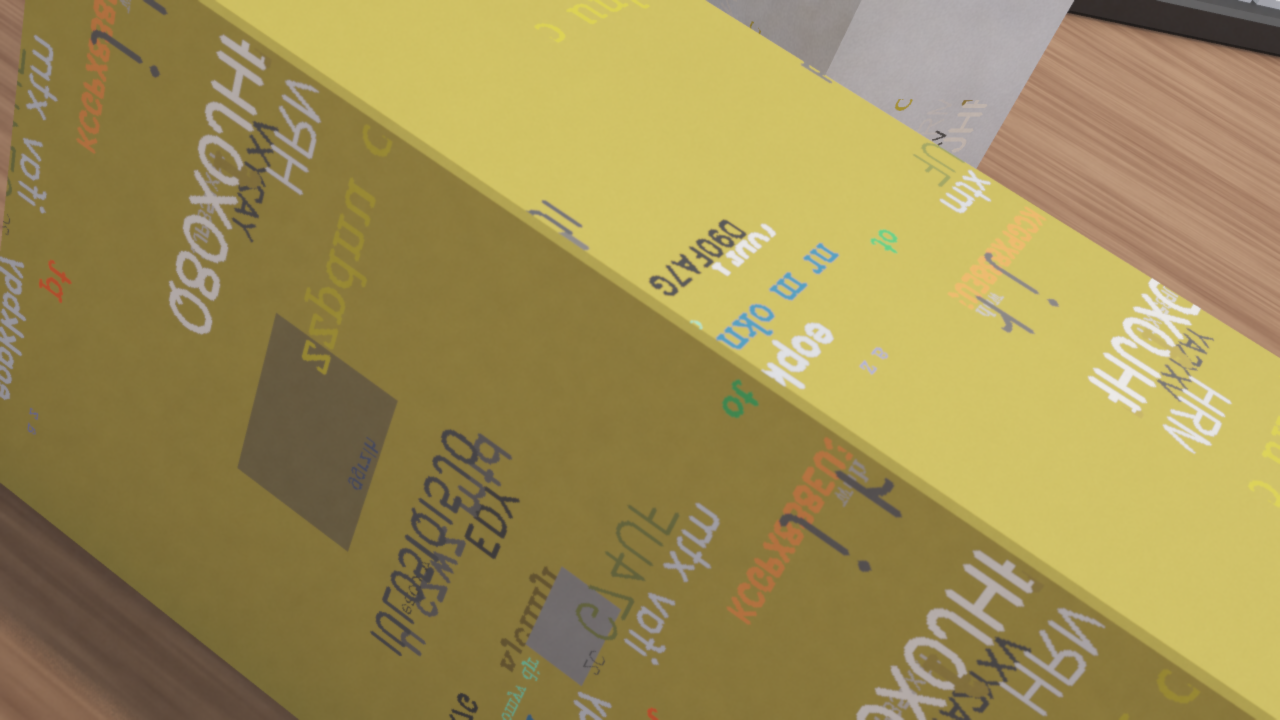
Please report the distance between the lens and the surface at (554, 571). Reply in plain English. The camera is separated from the surface at (554, 571) by 19.6 cm.
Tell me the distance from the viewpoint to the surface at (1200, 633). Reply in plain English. The surface at (1200, 633) sits 16.0 cm from the camera.
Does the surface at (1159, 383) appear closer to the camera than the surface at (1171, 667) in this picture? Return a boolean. false
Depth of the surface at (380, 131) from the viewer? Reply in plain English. In this image, the depth of the surface at (380, 131) is roughly 17.9 cm.
